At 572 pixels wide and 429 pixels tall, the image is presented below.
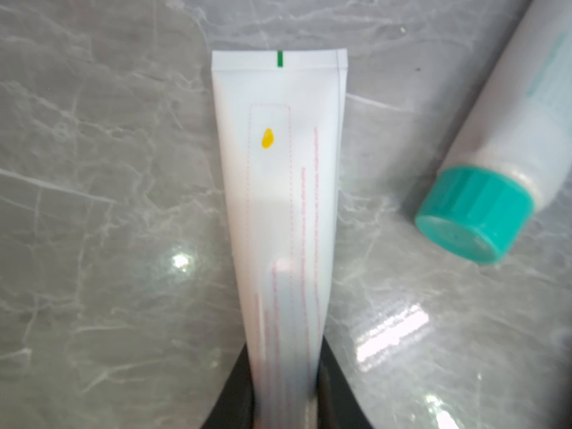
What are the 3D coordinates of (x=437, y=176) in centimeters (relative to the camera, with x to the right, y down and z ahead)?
(5.9, -1.4, 9.2)

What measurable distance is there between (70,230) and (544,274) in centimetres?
19.9

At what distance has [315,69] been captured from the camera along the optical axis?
3.79 inches

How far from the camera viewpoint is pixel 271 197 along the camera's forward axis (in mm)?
91

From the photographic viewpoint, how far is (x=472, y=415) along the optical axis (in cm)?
10.0

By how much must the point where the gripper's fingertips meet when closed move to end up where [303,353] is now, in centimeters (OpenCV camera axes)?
(0.5, -0.5, -1.3)

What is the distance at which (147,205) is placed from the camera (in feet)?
0.334

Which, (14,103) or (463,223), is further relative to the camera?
(14,103)

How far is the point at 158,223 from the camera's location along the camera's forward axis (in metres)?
0.102

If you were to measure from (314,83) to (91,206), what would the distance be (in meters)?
0.105

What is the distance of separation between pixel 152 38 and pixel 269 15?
50 mm

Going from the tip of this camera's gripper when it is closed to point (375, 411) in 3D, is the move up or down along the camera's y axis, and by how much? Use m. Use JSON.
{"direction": "down", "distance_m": 0.028}

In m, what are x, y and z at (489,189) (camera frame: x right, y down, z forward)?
(0.068, -0.008, 0.079)

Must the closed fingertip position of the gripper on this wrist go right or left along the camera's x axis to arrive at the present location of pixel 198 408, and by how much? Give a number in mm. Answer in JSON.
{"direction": "left", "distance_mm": 39}

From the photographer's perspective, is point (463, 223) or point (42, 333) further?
point (42, 333)

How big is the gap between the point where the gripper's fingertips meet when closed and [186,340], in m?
0.044

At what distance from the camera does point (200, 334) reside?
0.338 feet

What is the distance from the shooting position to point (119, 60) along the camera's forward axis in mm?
101

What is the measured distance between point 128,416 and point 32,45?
0.154 m

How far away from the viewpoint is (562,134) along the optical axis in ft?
0.254

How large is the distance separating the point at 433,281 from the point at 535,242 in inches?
1.73

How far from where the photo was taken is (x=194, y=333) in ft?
0.338

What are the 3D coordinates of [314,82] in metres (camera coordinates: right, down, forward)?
(0.012, -0.050, 0.096)

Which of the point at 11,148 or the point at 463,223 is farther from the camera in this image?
the point at 11,148

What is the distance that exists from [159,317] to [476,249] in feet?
0.412
